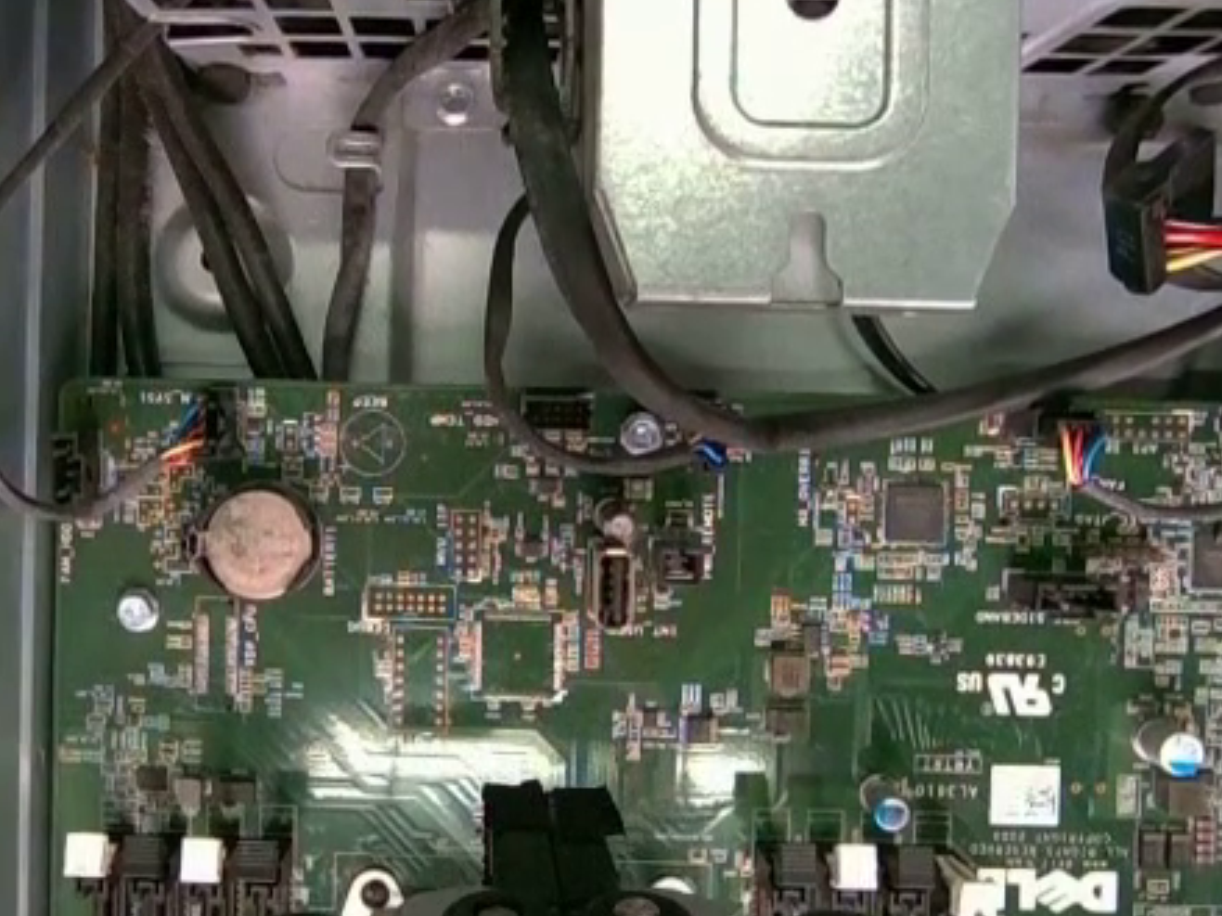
Would a gripper entering from the left border of the photo reach the green motherboard at (x=427, y=641) sooner than one entering from the right border? Yes
To slide the round coin battery at (x=251, y=544) away from the centre of the photo, which side of it should I push, right or left? Right
